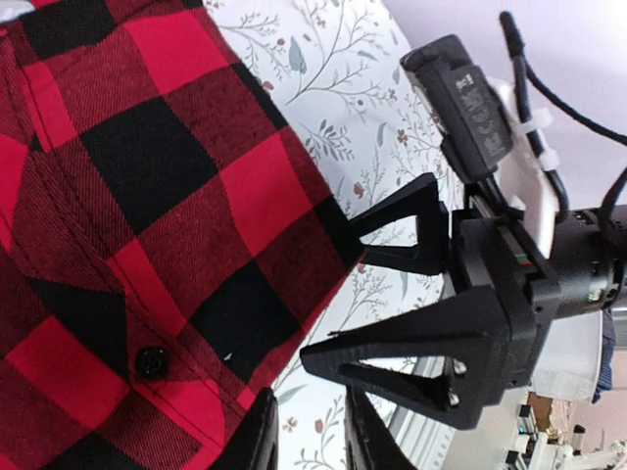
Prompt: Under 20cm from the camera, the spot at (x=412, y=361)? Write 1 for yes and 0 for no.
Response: 0

